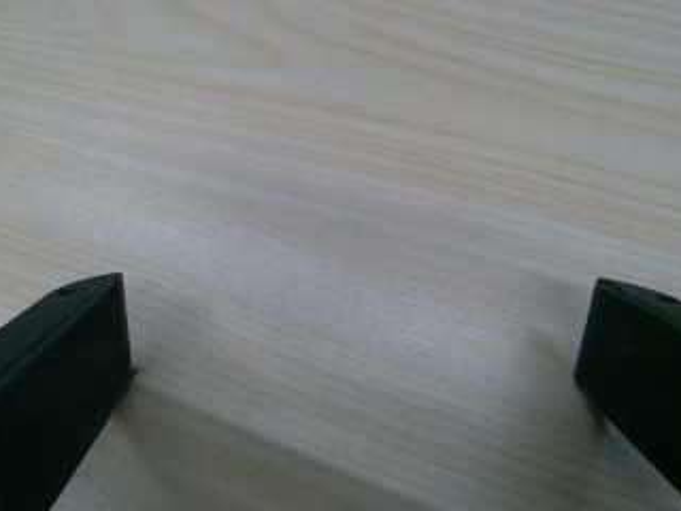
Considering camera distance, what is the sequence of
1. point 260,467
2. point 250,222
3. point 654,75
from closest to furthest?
point 260,467 → point 250,222 → point 654,75

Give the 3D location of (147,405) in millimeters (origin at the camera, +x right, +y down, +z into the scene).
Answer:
(-41, 32, 95)

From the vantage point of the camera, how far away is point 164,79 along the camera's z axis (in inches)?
5.29

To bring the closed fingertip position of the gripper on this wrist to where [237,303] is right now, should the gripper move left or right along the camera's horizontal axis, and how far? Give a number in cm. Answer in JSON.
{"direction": "left", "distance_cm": 2.4}

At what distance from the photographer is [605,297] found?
8.2 centimetres

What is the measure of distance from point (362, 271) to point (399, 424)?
35 millimetres

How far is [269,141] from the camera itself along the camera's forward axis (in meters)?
0.127

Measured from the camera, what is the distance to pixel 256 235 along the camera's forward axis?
114mm

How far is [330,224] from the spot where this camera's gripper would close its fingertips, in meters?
0.015

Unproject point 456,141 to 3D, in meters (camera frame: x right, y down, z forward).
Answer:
(0.032, -0.032, 0.131)

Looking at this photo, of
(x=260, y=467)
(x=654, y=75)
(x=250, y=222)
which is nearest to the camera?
(x=260, y=467)

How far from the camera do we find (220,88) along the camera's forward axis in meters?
0.134

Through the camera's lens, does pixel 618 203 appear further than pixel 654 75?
No

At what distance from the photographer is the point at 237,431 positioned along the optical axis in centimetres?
9.4

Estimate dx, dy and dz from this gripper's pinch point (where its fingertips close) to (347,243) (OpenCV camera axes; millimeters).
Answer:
(1, -9, 2)

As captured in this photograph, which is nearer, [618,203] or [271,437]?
[271,437]

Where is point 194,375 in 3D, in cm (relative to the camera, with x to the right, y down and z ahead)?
(-3.2, 2.6, 9.8)

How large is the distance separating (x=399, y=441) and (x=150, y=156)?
95 mm

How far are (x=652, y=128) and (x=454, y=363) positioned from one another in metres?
0.093

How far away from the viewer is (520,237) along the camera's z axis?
119mm

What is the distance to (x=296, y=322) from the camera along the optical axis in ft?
0.346

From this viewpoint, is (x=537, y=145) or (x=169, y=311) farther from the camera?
(x=537, y=145)

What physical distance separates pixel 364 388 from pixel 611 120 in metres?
0.106

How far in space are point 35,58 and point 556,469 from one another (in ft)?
0.581

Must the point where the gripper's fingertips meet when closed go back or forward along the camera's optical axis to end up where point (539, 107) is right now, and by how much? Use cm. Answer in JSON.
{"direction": "forward", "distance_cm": 2.6}

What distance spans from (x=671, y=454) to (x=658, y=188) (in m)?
0.082

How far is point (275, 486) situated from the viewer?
91mm
